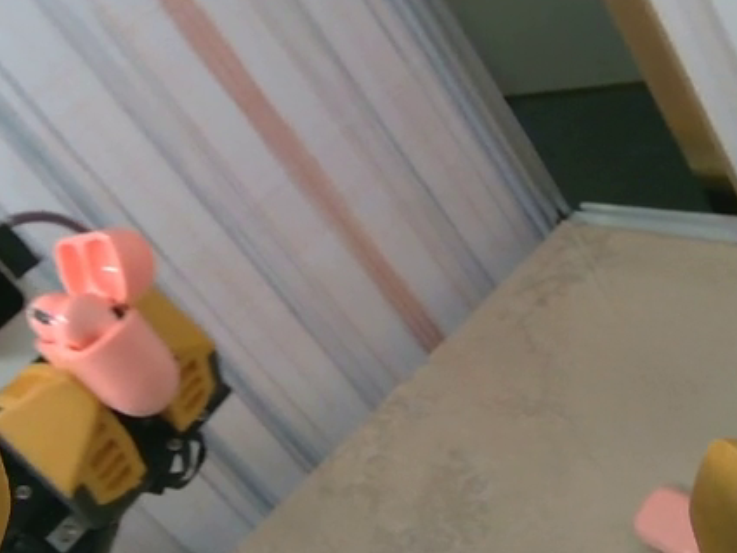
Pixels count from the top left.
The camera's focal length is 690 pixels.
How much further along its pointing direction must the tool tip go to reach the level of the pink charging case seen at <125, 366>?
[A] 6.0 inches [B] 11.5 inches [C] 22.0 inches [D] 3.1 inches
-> D
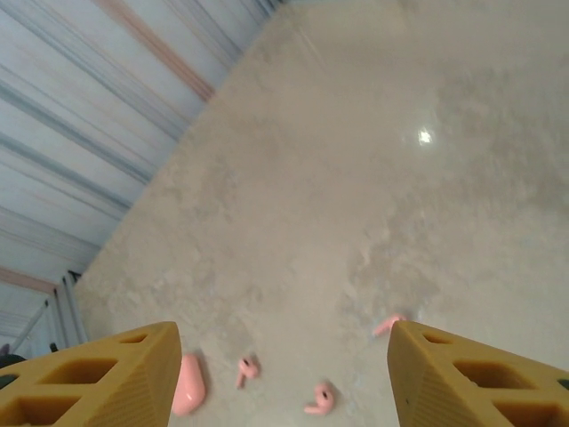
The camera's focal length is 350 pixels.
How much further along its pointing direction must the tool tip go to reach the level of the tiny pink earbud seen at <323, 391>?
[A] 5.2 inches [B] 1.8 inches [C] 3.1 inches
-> A
